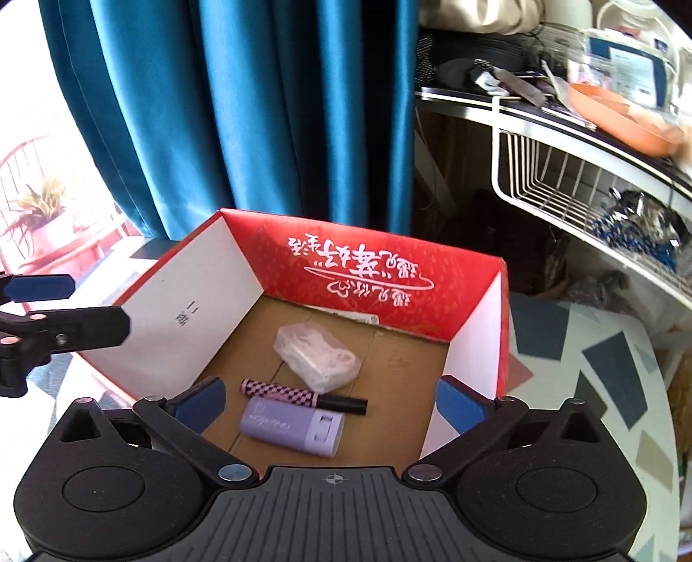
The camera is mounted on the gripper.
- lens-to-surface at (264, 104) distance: 324 mm
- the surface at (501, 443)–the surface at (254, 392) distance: 276 mm
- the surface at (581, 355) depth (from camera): 324 mm
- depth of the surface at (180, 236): 545 mm
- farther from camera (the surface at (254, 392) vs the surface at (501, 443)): the surface at (254, 392)
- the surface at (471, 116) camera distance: 340 mm
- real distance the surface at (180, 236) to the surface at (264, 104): 319 mm
